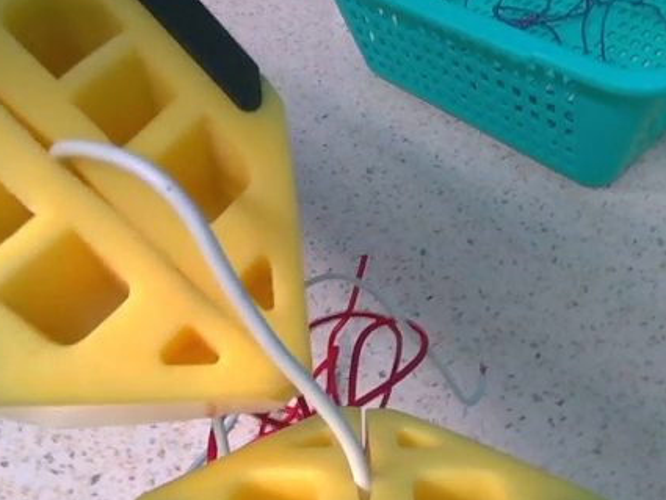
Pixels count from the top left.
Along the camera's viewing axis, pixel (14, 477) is 28.9 cm out.
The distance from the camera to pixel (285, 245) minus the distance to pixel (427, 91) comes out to -31.6 cm.
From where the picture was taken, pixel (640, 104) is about 25.9 cm away.
